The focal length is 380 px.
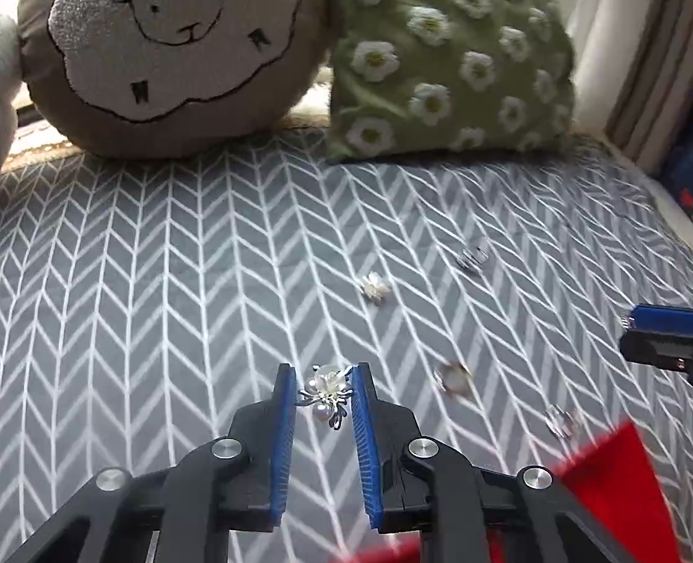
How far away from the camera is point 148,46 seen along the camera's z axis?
0.25 m

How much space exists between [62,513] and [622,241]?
503 millimetres

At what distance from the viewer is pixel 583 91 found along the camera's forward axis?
0.56 metres

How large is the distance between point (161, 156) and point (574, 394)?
1.420ft

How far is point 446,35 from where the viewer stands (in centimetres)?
32.2

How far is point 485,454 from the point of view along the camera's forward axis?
21.3 centimetres

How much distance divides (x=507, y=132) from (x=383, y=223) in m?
0.22

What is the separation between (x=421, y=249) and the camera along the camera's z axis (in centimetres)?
31.4

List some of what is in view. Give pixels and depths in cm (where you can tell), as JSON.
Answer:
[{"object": "sheep cushion", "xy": [176, 12], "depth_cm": 24.2}, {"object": "green flowered cushion", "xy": [448, 31], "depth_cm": 32.1}, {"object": "silver pearl brooch", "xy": [327, 396]}, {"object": "grey chevron blanket", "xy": [70, 334], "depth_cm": 21.6}]

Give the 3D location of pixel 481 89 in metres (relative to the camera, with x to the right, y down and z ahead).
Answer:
(0.151, -0.207, 0.359)

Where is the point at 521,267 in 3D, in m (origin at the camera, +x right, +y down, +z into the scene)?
(0.160, -0.012, 0.321)

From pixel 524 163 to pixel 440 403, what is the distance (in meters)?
0.35

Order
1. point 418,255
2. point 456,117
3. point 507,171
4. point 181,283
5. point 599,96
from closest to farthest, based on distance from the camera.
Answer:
point 181,283
point 418,255
point 456,117
point 507,171
point 599,96

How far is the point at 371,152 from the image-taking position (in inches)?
14.59

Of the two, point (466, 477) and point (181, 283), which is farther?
point (181, 283)

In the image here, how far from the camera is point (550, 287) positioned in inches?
12.26

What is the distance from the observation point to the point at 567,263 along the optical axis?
0.34 meters
